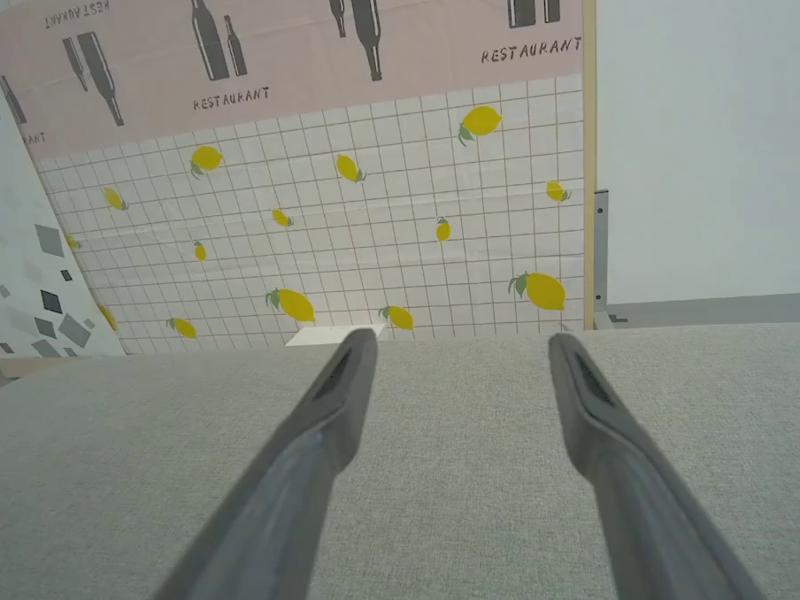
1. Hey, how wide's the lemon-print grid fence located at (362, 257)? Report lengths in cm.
Approximately 46.6cm
